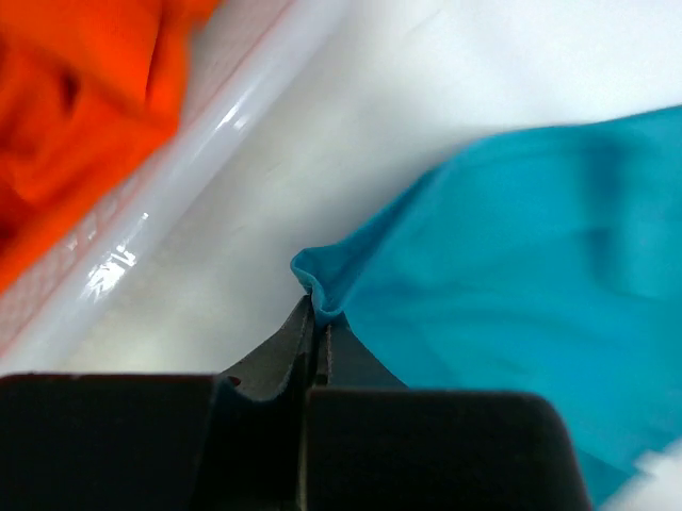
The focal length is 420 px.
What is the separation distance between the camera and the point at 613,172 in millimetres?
275

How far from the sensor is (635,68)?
0.932 ft

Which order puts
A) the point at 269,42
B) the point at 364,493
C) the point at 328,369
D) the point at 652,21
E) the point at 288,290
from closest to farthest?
1. the point at 364,493
2. the point at 328,369
3. the point at 269,42
4. the point at 288,290
5. the point at 652,21

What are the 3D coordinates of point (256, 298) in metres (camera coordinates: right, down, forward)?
(-0.048, 0.024, 0.243)

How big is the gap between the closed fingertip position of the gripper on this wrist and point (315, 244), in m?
0.100

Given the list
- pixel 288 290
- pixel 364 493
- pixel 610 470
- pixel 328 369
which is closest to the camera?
pixel 364 493

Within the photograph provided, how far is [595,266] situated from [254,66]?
0.849ft

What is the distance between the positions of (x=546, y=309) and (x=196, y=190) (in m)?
0.241

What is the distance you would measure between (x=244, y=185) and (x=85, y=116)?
8.5 cm

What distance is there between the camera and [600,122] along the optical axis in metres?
0.275

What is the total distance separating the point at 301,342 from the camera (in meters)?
0.100

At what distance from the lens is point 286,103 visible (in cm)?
22.0

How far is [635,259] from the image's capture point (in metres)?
0.291

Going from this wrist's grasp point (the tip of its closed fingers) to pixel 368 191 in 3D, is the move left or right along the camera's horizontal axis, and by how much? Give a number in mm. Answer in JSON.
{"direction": "right", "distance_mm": 23}

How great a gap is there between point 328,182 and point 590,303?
0.212m

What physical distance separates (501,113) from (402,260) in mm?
113

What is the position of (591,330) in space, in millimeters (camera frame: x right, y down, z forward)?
(187, 54, 307)

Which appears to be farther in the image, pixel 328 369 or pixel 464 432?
pixel 328 369

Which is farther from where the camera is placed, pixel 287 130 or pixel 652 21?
pixel 652 21

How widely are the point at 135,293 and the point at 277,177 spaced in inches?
3.87

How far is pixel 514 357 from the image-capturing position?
292 mm

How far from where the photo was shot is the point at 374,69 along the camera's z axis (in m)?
0.229

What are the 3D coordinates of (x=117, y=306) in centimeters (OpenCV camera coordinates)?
(-11.8, 2.6, 22.1)

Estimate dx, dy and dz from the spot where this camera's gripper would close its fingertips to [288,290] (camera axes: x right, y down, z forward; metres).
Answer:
(-0.024, 0.001, 0.098)

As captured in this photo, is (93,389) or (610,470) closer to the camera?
(93,389)

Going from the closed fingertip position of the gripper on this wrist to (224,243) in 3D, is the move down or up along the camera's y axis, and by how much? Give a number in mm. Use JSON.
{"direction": "up", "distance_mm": 26}

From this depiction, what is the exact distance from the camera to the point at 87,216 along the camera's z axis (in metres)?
0.203
